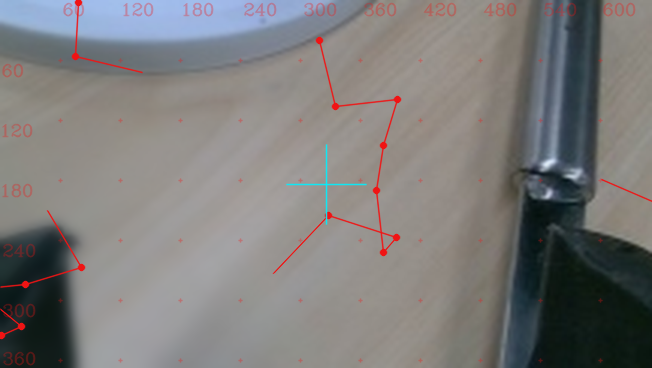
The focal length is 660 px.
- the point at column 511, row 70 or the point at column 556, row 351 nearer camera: The point at column 556, row 351
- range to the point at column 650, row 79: 235 mm
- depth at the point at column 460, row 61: 218 mm
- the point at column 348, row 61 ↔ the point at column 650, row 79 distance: 104 mm
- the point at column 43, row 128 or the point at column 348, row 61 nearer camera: The point at column 43, row 128
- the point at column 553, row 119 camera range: 191 mm
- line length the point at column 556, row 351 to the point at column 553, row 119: 108 mm
